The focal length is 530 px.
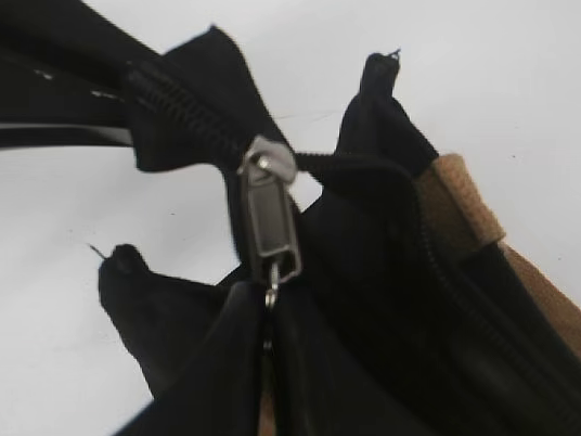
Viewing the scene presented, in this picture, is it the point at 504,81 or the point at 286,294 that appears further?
the point at 504,81

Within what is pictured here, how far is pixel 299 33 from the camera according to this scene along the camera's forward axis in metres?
0.367

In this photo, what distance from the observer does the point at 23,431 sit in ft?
0.916

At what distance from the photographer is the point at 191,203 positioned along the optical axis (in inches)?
12.44

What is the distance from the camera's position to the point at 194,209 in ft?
1.033

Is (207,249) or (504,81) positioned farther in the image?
(504,81)

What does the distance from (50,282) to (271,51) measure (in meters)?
0.204

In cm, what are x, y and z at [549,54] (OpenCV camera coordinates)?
(17.3, -11.0, 36.4)

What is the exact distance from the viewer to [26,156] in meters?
0.324

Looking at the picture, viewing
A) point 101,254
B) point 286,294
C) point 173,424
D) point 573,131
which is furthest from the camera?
point 573,131

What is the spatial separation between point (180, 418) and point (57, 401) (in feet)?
0.823

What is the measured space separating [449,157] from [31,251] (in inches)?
10.21

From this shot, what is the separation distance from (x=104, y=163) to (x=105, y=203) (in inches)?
1.03

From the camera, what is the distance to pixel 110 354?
0.290 metres

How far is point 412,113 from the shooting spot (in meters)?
0.350

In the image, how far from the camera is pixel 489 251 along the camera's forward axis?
0.434ft

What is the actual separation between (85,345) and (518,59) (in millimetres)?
327

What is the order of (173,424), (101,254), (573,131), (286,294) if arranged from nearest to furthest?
(173,424)
(286,294)
(101,254)
(573,131)

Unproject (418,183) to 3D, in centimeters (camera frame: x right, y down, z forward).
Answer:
(3.4, -0.9, 14.2)

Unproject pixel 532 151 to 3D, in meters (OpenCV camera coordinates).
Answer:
(0.153, -0.042, 0.343)

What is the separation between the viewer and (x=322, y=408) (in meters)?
0.073
